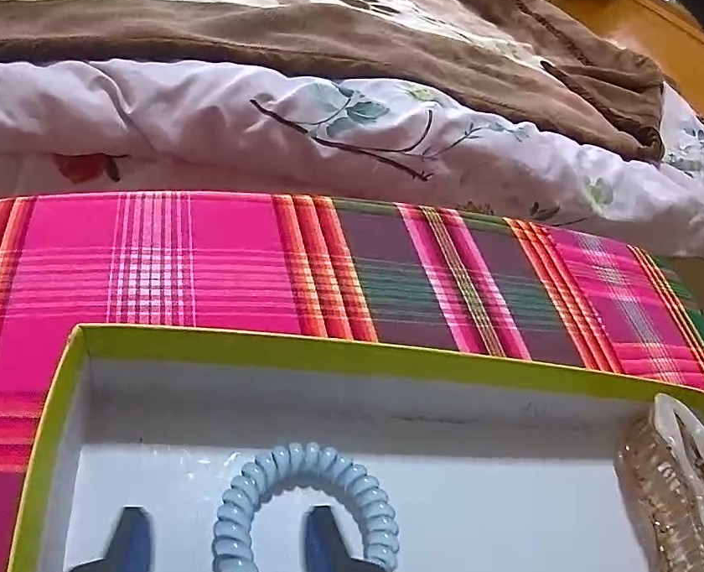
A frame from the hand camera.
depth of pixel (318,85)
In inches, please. Around 19.8 in.
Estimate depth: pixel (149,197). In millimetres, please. Around 222 mm.
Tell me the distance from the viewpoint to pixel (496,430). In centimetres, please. Around 18.0 cm.
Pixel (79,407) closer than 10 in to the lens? Yes.
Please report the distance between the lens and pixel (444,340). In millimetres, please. Around 213 mm.
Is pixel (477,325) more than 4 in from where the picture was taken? Yes.
